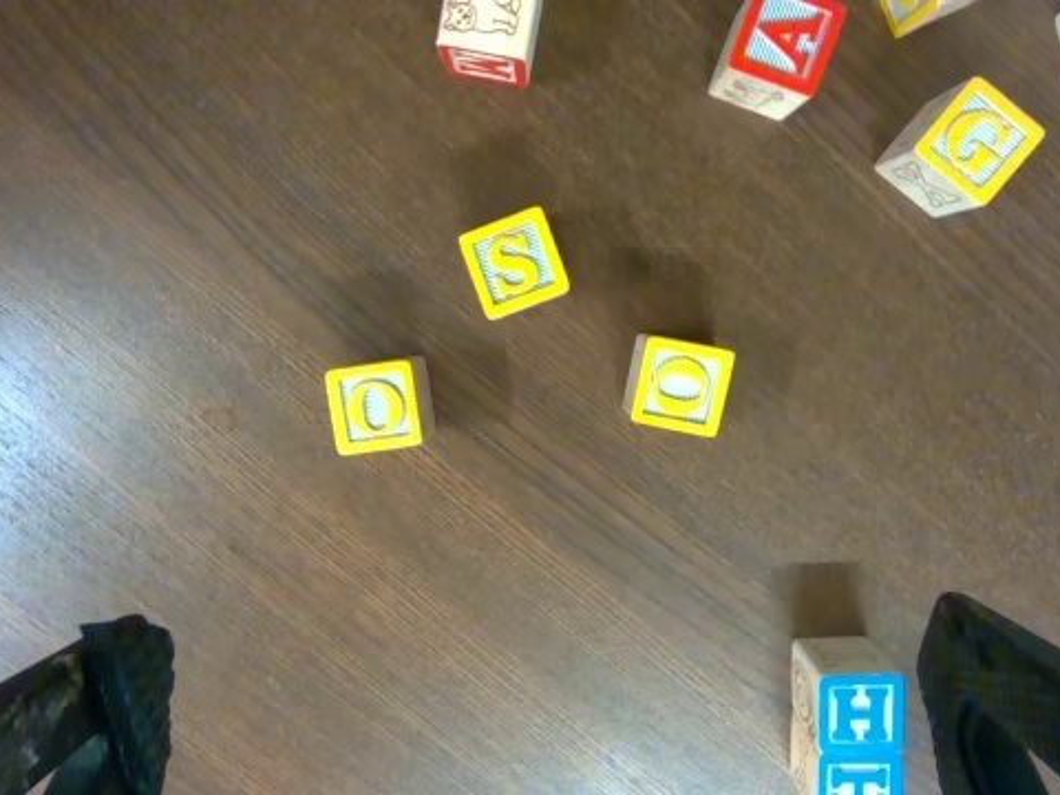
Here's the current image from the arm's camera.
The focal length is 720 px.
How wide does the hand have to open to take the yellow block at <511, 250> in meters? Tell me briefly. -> Probably around 0.029 m.
